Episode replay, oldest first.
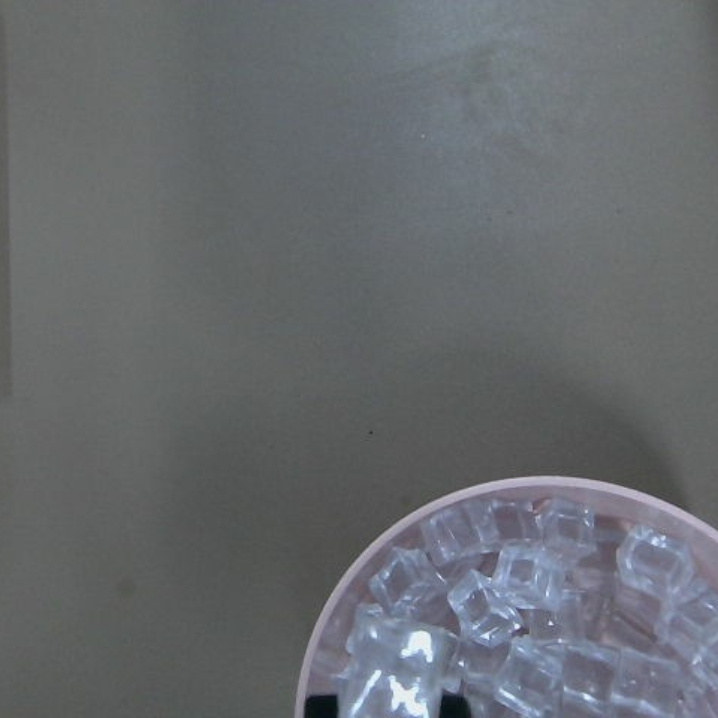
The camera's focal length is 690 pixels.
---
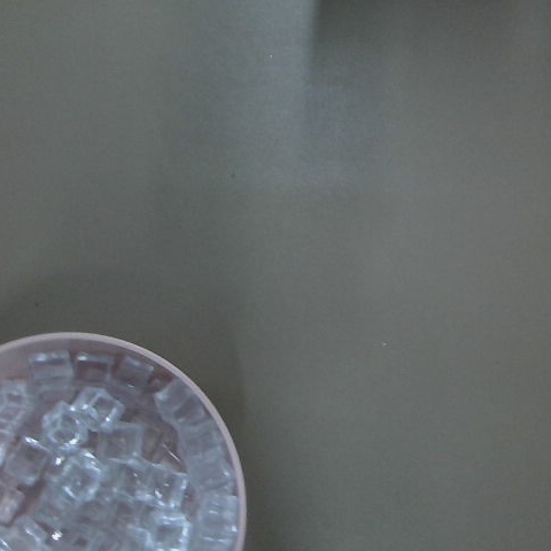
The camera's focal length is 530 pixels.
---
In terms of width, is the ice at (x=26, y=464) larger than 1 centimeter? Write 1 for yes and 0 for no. 1
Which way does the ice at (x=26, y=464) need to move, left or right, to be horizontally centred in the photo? right
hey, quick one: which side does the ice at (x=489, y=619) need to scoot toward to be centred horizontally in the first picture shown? left
